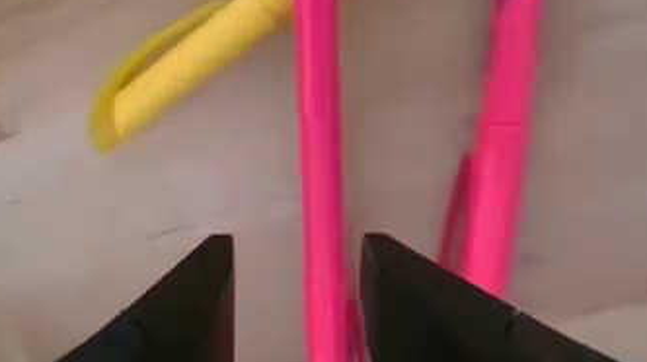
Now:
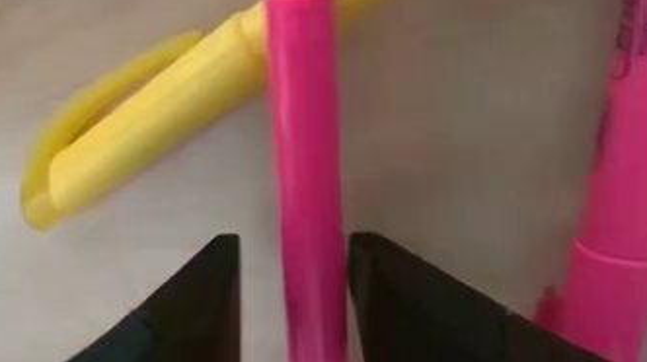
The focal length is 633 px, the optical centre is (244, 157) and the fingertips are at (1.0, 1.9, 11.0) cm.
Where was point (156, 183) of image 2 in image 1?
[194, 113]
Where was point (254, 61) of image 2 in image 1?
[270, 17]
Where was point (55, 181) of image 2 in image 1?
[118, 111]
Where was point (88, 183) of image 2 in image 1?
[143, 112]
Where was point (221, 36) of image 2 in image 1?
[244, 0]
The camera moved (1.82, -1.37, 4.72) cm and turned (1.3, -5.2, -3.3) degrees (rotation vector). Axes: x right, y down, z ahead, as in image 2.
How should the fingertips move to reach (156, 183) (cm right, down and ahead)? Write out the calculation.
In image 1: (194, 113)
Lens distortion: small
Without the rotation = (194, 113) rotated by (-1.3, 5.2, 3.3) degrees = (254, 126)
Disparity in x = 254 - 156 = 98 px
Pixels from centre = 254 - 244 = 10 px
Depth = (focal length · move right - pixels from centre · move ahead) / disparity = (633 · 1.82 - 10 · 4.72) / 98 = (1152.06 - 47.2) / 98 = 1104.86 / 98 = 11.3 cm
Right of the camera = (x - centre x) · depth / focal length = (156 - 244) · 11.3 / 633 = -1.6 cm
Down from the camera = (y - centre y) · depth / focal length = (183 - 157) · 11.3 / 633 = 0.5 cm
Offset = (right, down, depth) - fingertips = (-1.6, 0.5, 11.3) - (1.0, 1.9, 11.0) = (-2.6, -1.4, 0.3) cm
Between the fingers? maybe
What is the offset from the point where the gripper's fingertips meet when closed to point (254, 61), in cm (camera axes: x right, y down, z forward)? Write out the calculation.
In image 1: (270, 17)
Lens distortion: small
Without the rotation = (270, 17) rotated by (-1.3, 5.2, 3.3) degrees = (335, 34)
Disparity in x = 335 - 254 = 81 px
Pixels from centre = 335 - 244 = 91 px
Depth = (focal length · move right - pixels from centre · move ahead) / disparity = (633 · 1.82 - 91 · 4.72) / 81 = (1152.06 - 429.52) / 81 = 722.54 / 81 = 8.9 cm
Right of the camera = (x - centre x) · depth / focal length = (254 - 244) · 8.9 / 633 = 0.1 cm
Down from the camera = (y - centre y) · depth / focal length = (61 - 157) · 8.9 / 633 = -1.3 cm
Offset = (right, down, depth) - fingertips = (0.1, -1.3, 8.9) - (1.0, 1.9, 11.0) = (-0.9, -3.2, -2.1) cm
Between the fingers? no
